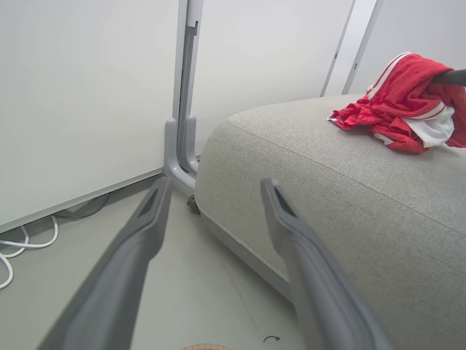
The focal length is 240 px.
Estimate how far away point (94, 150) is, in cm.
56.5
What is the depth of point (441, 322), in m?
0.27
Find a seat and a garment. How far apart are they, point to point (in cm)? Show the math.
Seat: pixel (422, 219), depth ≈ 28.1 cm
Garment: pixel (413, 111), depth ≈ 36.0 cm
Offset across the image ≈ 16.0 cm
Depth offset = 36.0 - 28.1 = 7.9 cm
Total distance = √(offset across the image² + depth offset²) = √(16.0² + 7.9²) = 17.8 cm
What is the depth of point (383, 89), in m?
0.39
